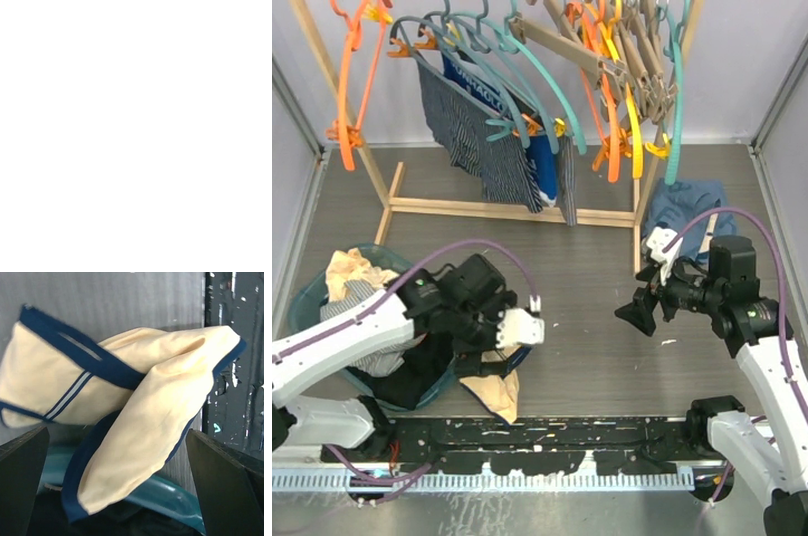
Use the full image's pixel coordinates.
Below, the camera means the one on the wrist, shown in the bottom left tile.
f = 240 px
Query: Robot, is the beige navy-trimmed underwear at pixel [52, 382] under 20cm from your finger tips?
A: Yes B: No
Result: A
